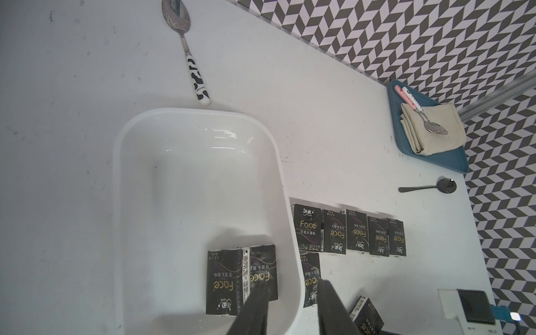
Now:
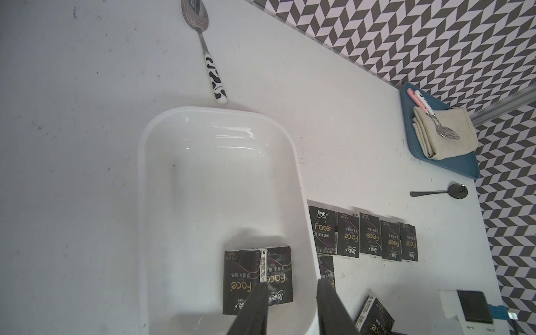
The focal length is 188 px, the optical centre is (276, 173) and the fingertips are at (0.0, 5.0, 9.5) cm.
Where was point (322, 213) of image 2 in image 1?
[308, 211]
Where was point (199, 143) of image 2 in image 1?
[181, 144]
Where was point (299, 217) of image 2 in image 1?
[282, 216]
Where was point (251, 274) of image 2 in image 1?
[233, 273]
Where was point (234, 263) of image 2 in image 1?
[216, 263]
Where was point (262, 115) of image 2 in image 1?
[244, 115]
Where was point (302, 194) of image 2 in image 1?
[284, 193]
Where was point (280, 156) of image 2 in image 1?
[263, 156]
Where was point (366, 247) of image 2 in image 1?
[353, 243]
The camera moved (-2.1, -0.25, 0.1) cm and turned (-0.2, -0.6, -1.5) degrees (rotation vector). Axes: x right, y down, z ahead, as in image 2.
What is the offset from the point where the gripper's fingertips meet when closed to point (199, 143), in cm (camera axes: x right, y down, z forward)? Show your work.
Match in image 1: (181, 144)
Lens distortion: small
Corrected for the turn = (181, 144) rotated by (0.2, 0.6, 1.5) degrees = (184, 141)
Disparity in x = 184 - 199 = -15 px
Pixels from centre = 184 - 276 = -92 px
Depth = (focal length * move right - pixels from centre * move ahead) / disparity = (188 * (-2.1) - (-92) * 0.1) / (-15) = (-394.8 - (-9.2)) / (-15) = -385.6 / (-15) = 25.7 cm
Right of the camera ~ -10.6 cm
Down from the camera ~ -3.9 cm
From the fingertips = (right, down, depth) - fingertips = (-10.6, -3.9, 25.7) - (0.0, 5.0, 9.5) = (-10.6, -8.9, 16.2) cm
Would closing now pinch that exact spot? no
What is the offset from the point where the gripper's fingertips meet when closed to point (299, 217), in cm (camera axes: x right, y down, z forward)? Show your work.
Match in image 1: (282, 216)
Lens distortion: small
Corrected for the turn = (282, 216) rotated by (0.2, 0.6, 1.5) degrees = (283, 215)
Disparity in x = 283 - 299 = -16 px
Pixels from centre = 283 - 276 = 7 px
Depth = (focal length * move right - pixels from centre * move ahead) / disparity = (188 * (-2.1) - 7 * 0.1) / (-16) = (-394.8 - 0.7) / (-16) = -395.5 / (-16) = 24.7 cm
Right of the camera ~ 3.0 cm
Down from the camera ~ 5.4 cm
From the fingertips = (right, down, depth) - fingertips = (3.0, 5.4, 24.7) - (0.0, 5.0, 9.5) = (3.0, 0.4, 15.2) cm
Would closing now pinch that exact spot? no
